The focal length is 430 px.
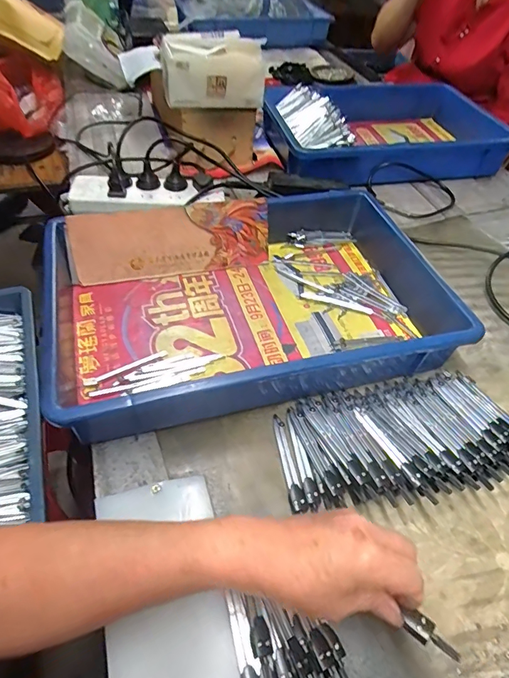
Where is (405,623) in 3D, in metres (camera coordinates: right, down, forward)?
(0.099, 0.186, 0.281)

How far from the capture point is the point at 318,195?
1.911 ft

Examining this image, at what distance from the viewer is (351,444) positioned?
15.78 inches

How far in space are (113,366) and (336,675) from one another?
1.071 ft

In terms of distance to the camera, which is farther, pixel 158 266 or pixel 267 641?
pixel 158 266

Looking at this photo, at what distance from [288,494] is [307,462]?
0.119 feet

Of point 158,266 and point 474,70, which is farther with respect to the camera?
point 474,70

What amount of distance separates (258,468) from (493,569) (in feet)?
0.702

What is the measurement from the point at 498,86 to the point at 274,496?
3.556ft

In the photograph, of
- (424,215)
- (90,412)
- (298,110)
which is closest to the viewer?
(90,412)

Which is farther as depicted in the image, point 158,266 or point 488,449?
point 158,266

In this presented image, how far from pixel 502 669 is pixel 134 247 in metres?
0.522

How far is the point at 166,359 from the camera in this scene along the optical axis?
46.1 cm

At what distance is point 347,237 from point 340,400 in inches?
11.02

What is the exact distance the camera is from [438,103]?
35.00 inches

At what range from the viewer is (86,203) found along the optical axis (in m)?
0.601

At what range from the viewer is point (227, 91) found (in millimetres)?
657

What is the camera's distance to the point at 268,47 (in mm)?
1130

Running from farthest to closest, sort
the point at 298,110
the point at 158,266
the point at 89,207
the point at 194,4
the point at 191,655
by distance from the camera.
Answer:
the point at 194,4 → the point at 298,110 → the point at 89,207 → the point at 158,266 → the point at 191,655

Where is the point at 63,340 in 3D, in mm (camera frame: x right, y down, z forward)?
(-208, 2, 468)

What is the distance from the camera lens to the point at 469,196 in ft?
2.406

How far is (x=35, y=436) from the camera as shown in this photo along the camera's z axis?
53.9cm

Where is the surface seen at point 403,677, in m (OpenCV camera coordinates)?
(0.106, 0.242, 0.306)
